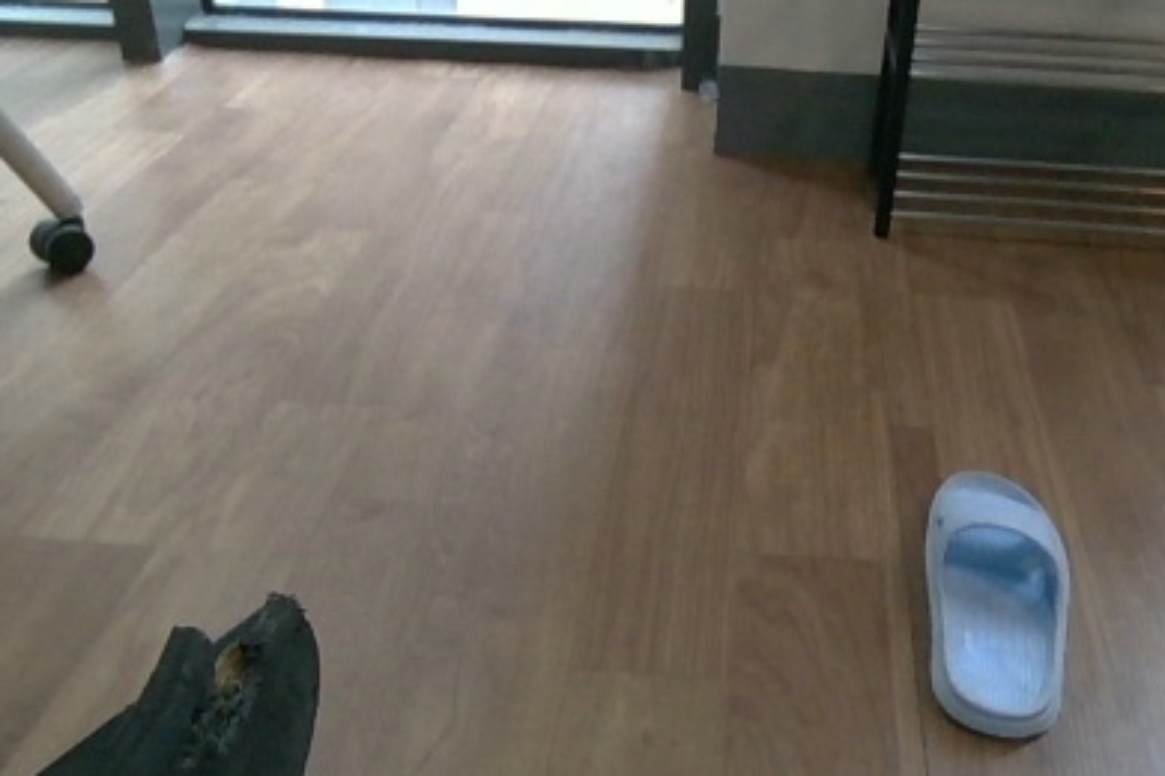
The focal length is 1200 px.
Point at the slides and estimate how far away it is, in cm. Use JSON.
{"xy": [999, 601], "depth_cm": 81.1}
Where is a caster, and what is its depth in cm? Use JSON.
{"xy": [61, 243], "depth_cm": 122.9}
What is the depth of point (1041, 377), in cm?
108.9
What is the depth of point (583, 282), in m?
1.24
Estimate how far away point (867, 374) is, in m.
1.09
